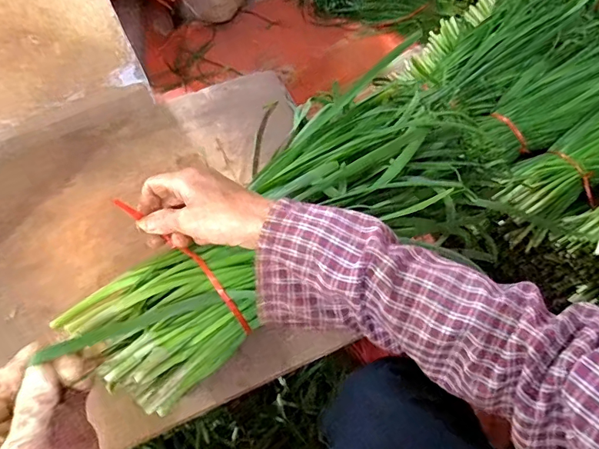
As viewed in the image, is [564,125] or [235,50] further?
[235,50]

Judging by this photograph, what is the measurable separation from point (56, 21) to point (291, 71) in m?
0.71

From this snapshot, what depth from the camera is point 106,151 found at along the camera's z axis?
23.47 inches

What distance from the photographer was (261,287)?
352mm

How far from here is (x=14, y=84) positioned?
604 mm

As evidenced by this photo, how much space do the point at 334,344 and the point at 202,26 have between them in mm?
1173

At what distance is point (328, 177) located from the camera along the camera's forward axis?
1.374 feet

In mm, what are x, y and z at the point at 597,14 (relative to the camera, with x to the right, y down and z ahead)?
(513, -360, 746)

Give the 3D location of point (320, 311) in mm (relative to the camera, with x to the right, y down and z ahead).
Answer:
(17, 72, 365)

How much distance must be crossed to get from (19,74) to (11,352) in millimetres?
365

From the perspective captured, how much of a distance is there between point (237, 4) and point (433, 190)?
114.3cm

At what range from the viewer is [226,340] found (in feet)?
1.24

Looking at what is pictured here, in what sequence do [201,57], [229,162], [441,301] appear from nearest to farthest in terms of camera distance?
[441,301] → [229,162] → [201,57]

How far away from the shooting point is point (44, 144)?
0.61m

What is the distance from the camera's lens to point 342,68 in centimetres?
117.0

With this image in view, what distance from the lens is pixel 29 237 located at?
0.53 meters

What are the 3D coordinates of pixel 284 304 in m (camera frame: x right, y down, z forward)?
(-0.012, 0.065, 0.358)

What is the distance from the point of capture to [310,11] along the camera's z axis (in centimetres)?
134.5

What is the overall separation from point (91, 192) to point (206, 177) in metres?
0.26

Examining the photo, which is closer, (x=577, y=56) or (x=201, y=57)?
(x=577, y=56)

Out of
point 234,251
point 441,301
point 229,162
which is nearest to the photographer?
point 441,301

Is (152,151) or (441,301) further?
(152,151)

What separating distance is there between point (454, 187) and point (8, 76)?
0.58 m
